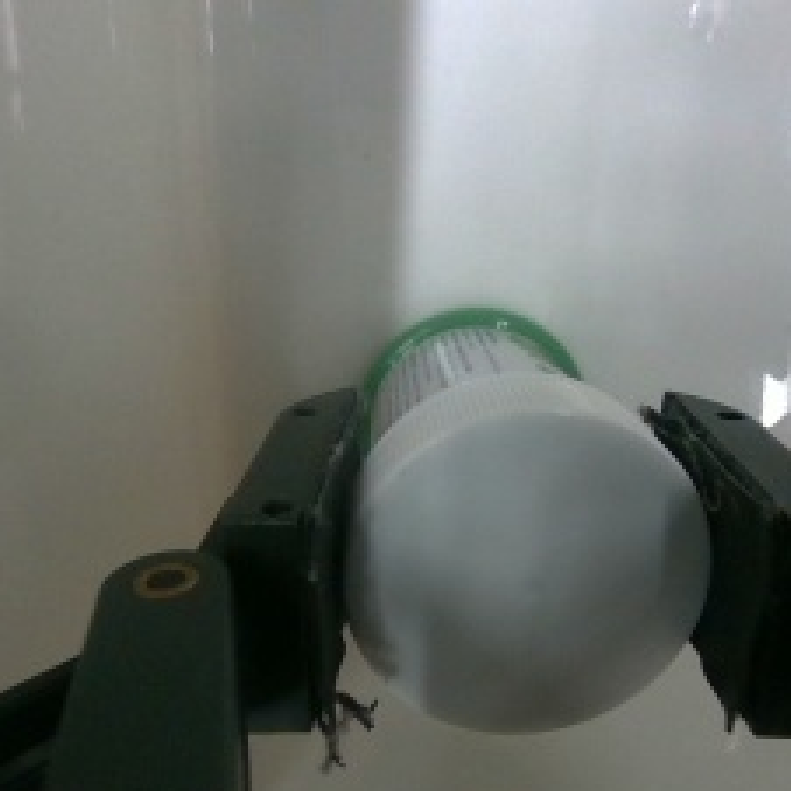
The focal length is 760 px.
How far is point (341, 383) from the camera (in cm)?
13.8
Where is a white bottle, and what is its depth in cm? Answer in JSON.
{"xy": [526, 568], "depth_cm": 7.9}
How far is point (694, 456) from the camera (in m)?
0.09
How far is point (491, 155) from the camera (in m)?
0.12
